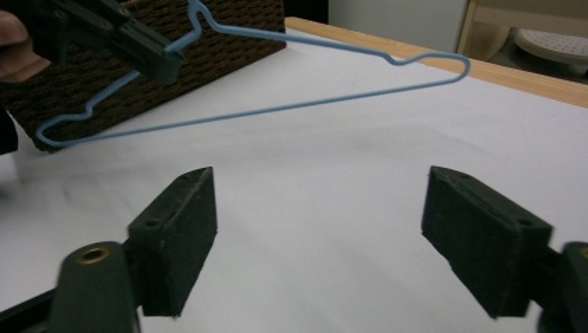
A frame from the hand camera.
Question: Find which of the spot at pixel (405, 39) and the spot at pixel (135, 120) lies farther from the camera.
Answer: spot at pixel (405, 39)

Question: What's the 3D distance the spot at pixel (101, 317) to the basket wall @ (240, 14) (millimetres)? Digits only.
Answer: 442

Question: Less than 310 mm between the lens and the spot at pixel (433, 319)?
Answer: yes

Question: Figure out the depth difference between the spot at pixel (133, 121) and the closer spot at pixel (21, 120)
Measure in millimetres. Digits only.
Answer: 63

Question: I want to know how far the basket wall @ (240, 14) is from the camera. Measure in millimetres. Digits only.
Answer: 420

Question: Is the spot at pixel (315, 114) located more distant from the camera compared to the spot at pixel (101, 317)?
Answer: yes

